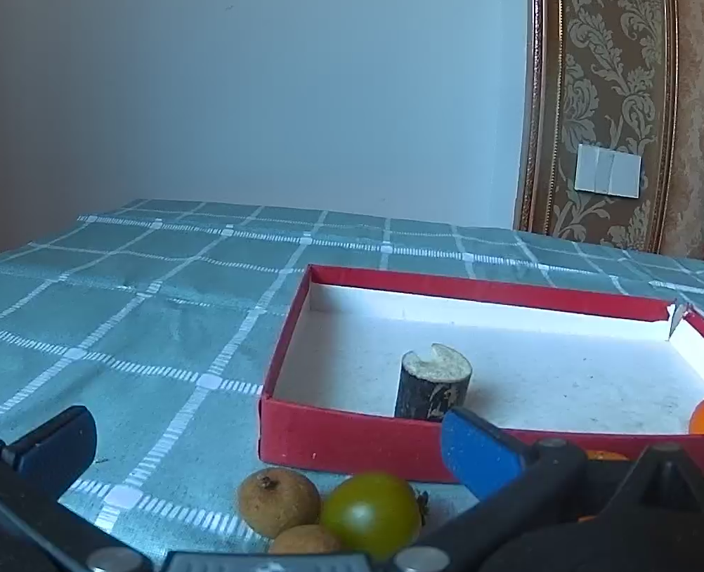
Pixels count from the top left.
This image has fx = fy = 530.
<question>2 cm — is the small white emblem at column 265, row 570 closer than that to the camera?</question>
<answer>No</answer>
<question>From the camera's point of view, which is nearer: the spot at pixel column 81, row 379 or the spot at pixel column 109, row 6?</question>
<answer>spot at pixel column 81, row 379</answer>
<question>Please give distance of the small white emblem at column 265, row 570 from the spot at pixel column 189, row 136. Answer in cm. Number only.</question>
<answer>88.8</answer>
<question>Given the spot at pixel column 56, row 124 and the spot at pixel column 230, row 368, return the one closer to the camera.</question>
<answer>spot at pixel column 230, row 368</answer>
